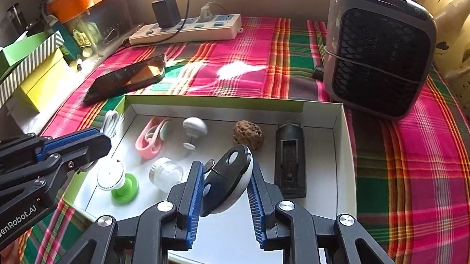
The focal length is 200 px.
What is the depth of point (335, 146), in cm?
16.7
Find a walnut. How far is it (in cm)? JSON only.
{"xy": [247, 133], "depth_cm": 16.5}
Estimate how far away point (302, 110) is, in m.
0.175
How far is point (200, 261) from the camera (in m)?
0.125
